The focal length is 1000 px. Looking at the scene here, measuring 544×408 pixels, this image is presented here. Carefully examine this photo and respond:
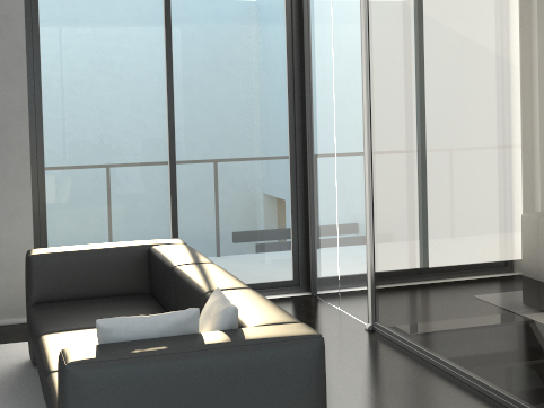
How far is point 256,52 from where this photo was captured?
7495 mm

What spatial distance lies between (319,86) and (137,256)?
2.06 metres

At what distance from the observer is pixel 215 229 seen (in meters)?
7.54

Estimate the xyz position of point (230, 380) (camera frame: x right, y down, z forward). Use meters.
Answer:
(-0.14, 0.61, 3.52)

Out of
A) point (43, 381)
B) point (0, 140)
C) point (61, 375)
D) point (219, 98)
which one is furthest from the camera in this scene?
point (219, 98)

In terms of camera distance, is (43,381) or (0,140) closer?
(43,381)

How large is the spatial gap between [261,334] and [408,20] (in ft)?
8.61

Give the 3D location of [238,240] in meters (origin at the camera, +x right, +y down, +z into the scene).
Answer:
(-0.25, 0.27, 7.60)

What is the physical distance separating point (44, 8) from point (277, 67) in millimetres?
1737

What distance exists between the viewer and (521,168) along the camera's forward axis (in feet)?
14.8

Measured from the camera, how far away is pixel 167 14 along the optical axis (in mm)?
7253

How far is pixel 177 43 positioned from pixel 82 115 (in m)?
0.86

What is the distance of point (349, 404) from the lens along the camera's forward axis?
195 inches

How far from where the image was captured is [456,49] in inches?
199

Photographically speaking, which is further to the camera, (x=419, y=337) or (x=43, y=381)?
(x=419, y=337)

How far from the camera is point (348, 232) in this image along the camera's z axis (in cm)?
683

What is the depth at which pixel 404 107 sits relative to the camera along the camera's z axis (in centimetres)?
575

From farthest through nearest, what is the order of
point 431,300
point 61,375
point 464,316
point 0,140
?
point 0,140 → point 431,300 → point 464,316 → point 61,375

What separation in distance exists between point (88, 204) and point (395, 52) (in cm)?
263

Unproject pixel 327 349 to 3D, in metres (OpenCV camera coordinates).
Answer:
(0.34, 0.87, 6.01)

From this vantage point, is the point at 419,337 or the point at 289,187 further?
the point at 289,187

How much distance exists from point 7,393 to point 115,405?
2151mm

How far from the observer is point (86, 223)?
7.25 meters
